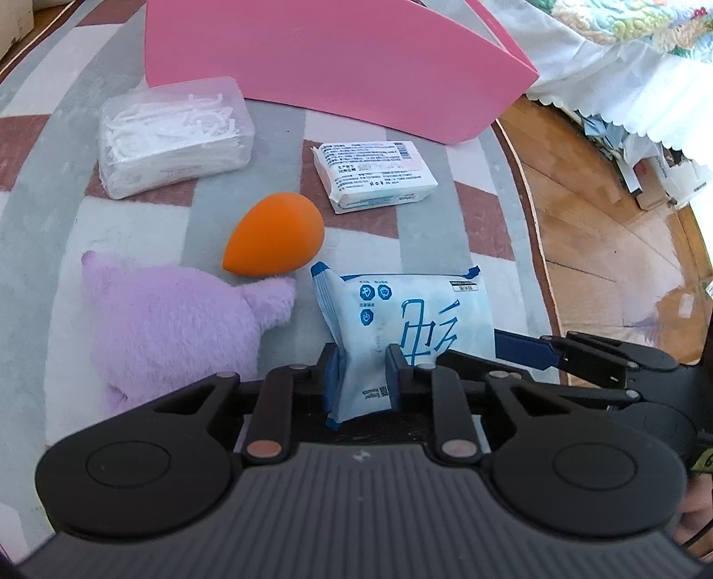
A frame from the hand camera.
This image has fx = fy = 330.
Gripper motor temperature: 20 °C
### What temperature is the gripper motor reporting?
The gripper motor is reporting 20 °C.

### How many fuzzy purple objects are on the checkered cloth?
Just one

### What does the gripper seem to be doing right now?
Grasping a white and blue packet

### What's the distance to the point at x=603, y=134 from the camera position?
That's 20.7 inches.

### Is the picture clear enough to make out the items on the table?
Yes, the items are well lit and mostly in sharp focus.

